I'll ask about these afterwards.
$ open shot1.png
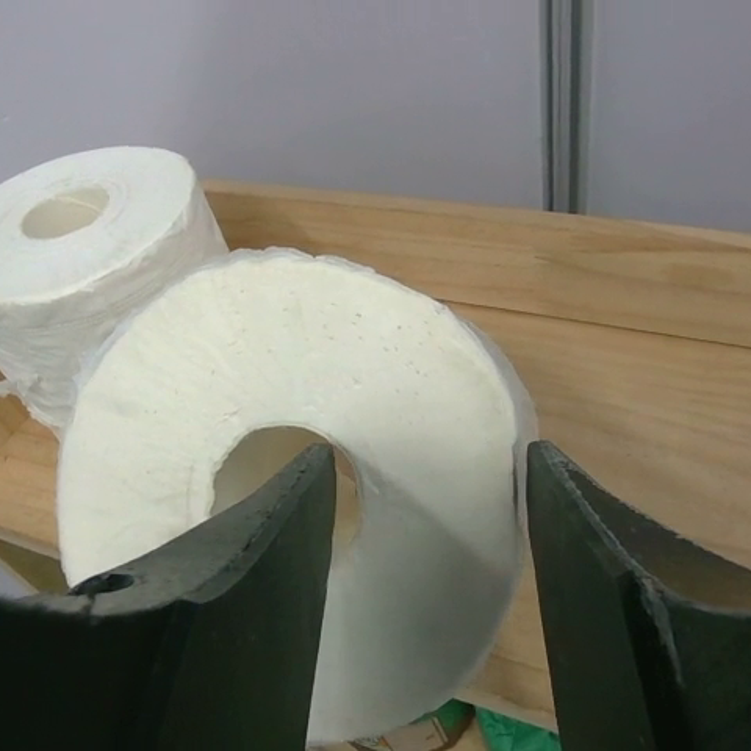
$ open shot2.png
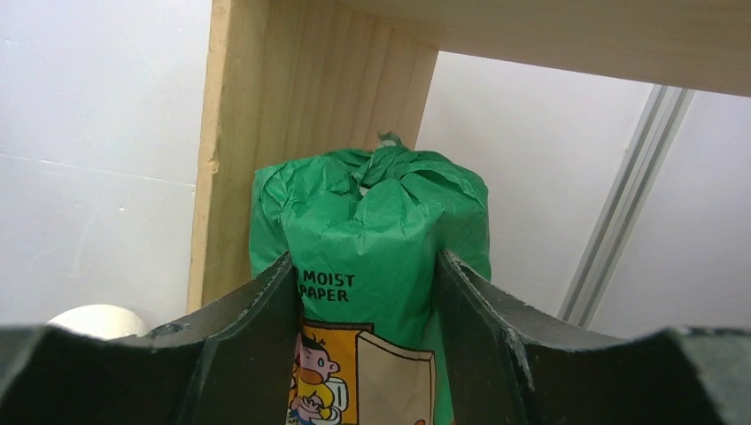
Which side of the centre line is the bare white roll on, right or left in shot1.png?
Left

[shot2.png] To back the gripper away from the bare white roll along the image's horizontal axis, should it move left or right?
Right

